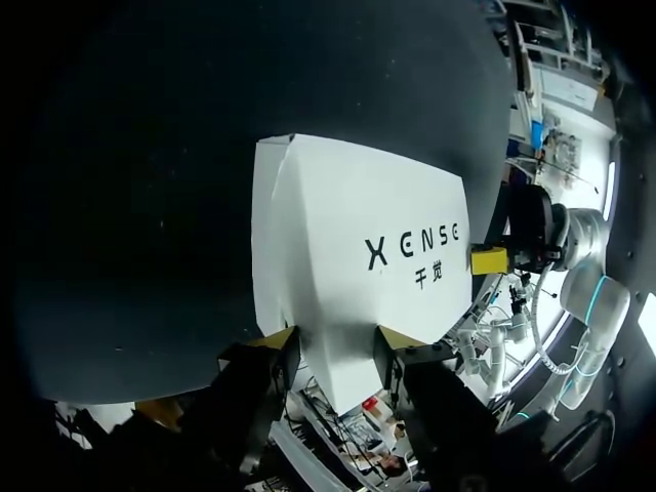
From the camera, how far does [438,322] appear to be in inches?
6.98

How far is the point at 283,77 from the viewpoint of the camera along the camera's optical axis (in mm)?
97

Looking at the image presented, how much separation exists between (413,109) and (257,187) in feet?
0.562

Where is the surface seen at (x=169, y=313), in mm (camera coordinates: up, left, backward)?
(-42, 117, -113)

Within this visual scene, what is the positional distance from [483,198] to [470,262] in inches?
11.48

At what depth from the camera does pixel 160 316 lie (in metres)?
0.108

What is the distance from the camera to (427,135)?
200mm

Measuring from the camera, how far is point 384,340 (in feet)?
0.325

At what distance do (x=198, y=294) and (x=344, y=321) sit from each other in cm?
10.0

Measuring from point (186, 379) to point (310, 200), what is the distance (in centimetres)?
19.6

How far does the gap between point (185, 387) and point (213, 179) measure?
19.3 centimetres

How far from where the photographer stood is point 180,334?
12.4 cm

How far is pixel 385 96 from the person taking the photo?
0.483 ft

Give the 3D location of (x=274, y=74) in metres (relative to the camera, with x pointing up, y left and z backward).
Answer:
(0.109, 0.038, -0.093)

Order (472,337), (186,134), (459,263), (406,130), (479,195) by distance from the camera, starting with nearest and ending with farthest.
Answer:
(186,134) < (406,130) < (459,263) < (479,195) < (472,337)

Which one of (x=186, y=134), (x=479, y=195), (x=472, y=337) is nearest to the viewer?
(x=186, y=134)

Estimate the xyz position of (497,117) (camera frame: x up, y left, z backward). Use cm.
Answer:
(32.3, -38.0, -32.7)

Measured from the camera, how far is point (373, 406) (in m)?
2.679

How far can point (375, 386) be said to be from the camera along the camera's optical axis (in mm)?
127

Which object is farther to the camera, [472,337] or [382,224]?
[472,337]

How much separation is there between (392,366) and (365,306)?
40mm

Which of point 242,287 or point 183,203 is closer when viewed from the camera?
point 183,203

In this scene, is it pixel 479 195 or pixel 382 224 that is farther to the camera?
pixel 479 195
